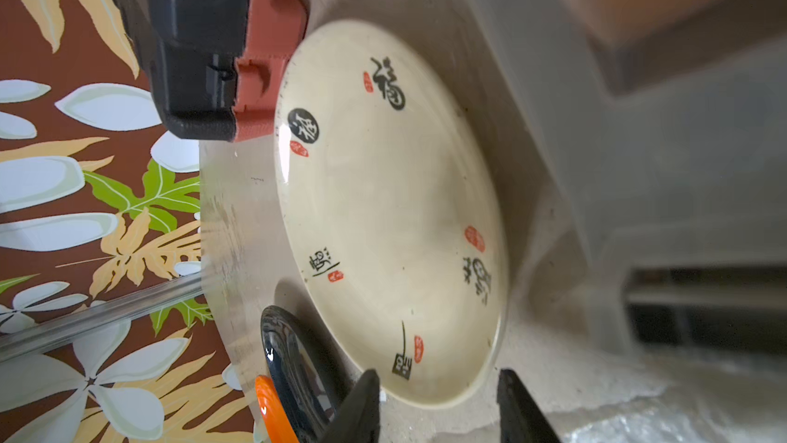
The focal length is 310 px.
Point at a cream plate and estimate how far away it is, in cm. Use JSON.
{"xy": [393, 222], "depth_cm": 14.1}
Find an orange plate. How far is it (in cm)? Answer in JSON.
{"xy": [272, 417], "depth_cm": 39.1}
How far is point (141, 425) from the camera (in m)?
0.56
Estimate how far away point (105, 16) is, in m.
0.28
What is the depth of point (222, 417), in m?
0.62
